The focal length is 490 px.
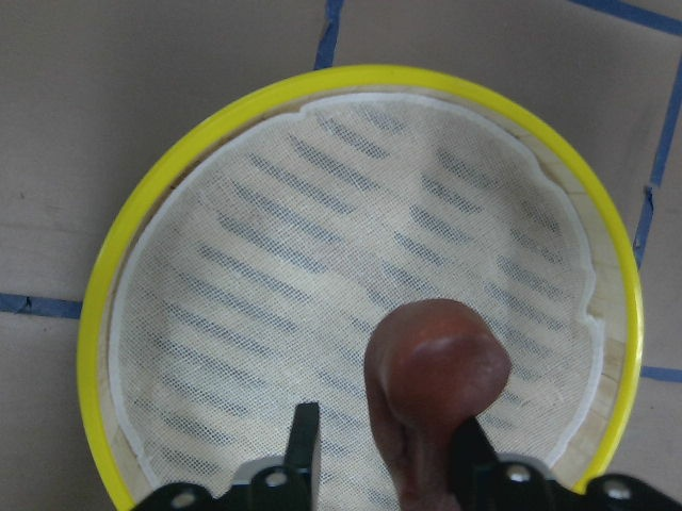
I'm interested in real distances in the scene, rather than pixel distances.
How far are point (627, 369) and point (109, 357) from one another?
0.211 metres

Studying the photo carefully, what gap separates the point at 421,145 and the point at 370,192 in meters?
0.029

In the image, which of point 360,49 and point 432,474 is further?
point 360,49

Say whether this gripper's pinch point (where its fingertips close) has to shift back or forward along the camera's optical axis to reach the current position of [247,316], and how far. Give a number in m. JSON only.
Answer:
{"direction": "forward", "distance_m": 0.047}

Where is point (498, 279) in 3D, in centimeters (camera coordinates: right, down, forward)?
(7.1, 1.0, 22.8)

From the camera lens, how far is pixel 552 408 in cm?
23.5

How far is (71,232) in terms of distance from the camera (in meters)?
0.268

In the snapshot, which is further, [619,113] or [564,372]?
[619,113]

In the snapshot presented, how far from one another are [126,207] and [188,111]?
12.6cm

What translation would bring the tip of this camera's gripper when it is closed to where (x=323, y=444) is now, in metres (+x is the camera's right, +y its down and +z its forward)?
(-0.022, 0.027, 0.064)

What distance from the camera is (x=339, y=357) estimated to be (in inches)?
8.63

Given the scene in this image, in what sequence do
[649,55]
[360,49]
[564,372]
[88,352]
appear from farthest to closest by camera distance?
1. [649,55]
2. [360,49]
3. [564,372]
4. [88,352]

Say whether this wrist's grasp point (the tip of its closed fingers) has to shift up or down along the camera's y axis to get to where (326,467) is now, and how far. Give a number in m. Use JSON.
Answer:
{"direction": "down", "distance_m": 0.039}

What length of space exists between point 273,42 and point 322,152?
4.37 inches

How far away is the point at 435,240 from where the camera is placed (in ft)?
0.720

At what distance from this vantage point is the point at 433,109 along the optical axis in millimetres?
198

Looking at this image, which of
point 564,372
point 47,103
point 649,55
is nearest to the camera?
point 564,372

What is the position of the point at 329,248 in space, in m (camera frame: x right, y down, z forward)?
(-0.006, -0.004, 0.210)

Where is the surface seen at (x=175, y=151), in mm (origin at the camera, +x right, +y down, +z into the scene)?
(-56, -35, 165)

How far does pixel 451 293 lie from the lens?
22.5cm

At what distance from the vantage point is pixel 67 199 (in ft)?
0.871

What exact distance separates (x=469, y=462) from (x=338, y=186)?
0.120m

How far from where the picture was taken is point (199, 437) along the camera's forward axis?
8.27 inches

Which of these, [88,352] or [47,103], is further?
[47,103]

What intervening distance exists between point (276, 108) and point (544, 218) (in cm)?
12.9

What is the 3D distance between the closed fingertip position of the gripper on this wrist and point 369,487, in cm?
8.7

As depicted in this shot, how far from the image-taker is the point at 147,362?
19.8 centimetres
